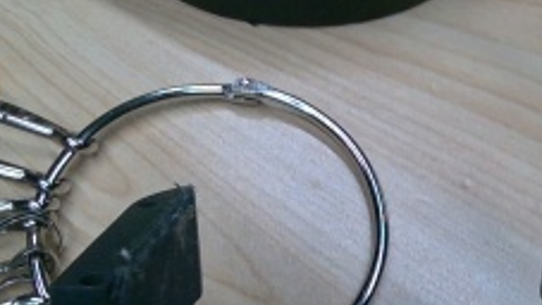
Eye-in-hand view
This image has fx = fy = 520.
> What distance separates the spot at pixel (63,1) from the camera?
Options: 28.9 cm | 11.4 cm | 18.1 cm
18.1 cm
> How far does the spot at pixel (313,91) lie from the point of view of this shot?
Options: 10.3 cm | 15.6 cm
15.6 cm
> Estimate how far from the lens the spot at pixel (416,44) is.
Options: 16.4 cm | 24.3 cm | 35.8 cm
16.4 cm
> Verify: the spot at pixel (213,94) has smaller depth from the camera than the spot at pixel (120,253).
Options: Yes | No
No
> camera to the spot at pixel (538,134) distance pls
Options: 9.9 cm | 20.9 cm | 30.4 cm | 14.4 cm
14.4 cm
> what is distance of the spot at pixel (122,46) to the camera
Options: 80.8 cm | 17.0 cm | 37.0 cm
17.0 cm
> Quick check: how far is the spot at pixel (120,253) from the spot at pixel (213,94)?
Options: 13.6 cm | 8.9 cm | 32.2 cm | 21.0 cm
8.9 cm
